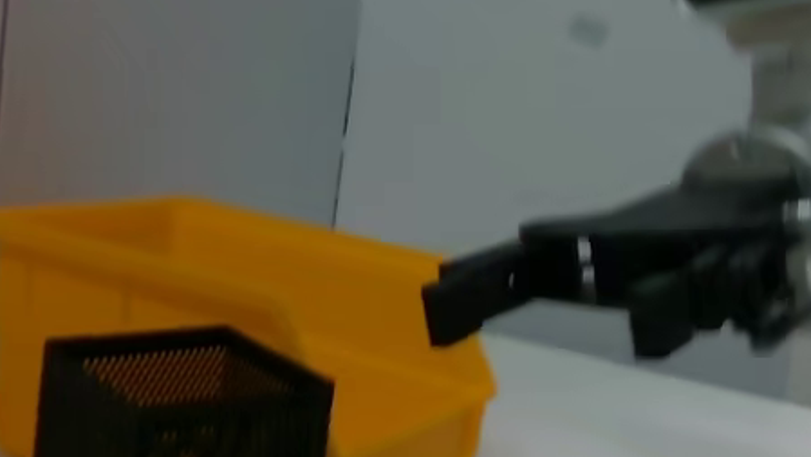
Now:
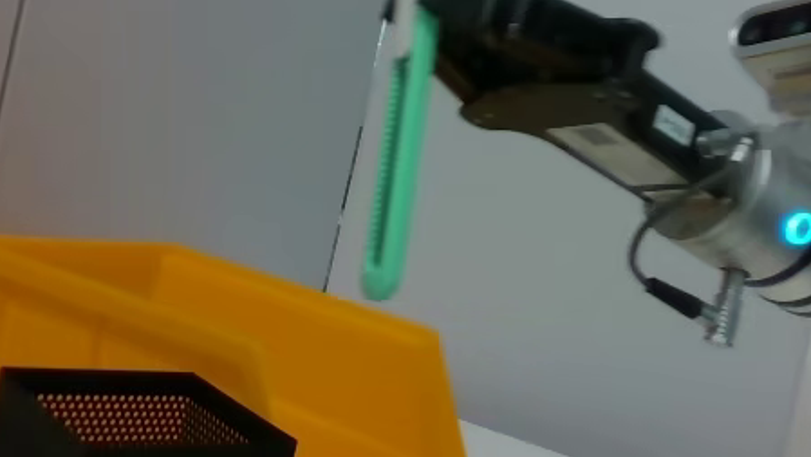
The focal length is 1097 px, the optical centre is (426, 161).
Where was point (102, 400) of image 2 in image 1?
[143, 360]
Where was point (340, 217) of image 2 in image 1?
[342, 143]
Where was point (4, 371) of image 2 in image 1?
[50, 343]
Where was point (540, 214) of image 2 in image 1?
[539, 125]
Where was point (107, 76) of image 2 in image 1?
[101, 37]
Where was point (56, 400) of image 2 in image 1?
[101, 365]
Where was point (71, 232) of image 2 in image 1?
[85, 192]
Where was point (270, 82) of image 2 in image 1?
[260, 23]
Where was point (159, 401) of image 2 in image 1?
[197, 356]
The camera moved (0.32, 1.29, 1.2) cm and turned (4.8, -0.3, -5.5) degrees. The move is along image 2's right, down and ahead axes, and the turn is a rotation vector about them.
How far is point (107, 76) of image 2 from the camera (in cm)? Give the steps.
In image 1: (101, 37)
Lens distortion: small
Without the rotation = (101, 37) rotated by (-4.8, 0.3, 5.5) degrees = (118, 99)
Parallax in y = 99 - 76 = 23 px
Pixels from centre = 99 - 161 = -62 px
Depth = (focal length * move down - pixels from centre * move ahead) / parallax = (1097 * 1.29 - (-62) * 1.2) / 23 = (1415.13 - (-74.4)) / 23 = 1489.53 / 23 = 64.8 cm
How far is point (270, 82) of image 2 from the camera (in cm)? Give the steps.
In image 1: (260, 23)
Lens distortion: small
Without the rotation = (260, 23) rotated by (-4.8, 0.3, 5.5) degrees = (277, 101)
Parallax in y = 101 - 82 = 19 px
Pixels from centre = 101 - 161 = -60 px
Depth = (focal length * move down - pixels from centre * move ahead) / parallax = (1097 * 1.29 - (-60) * 1.2) / 19 = (1415.13 - (-72)) / 19 = 1487.13 / 19 = 78.3 cm
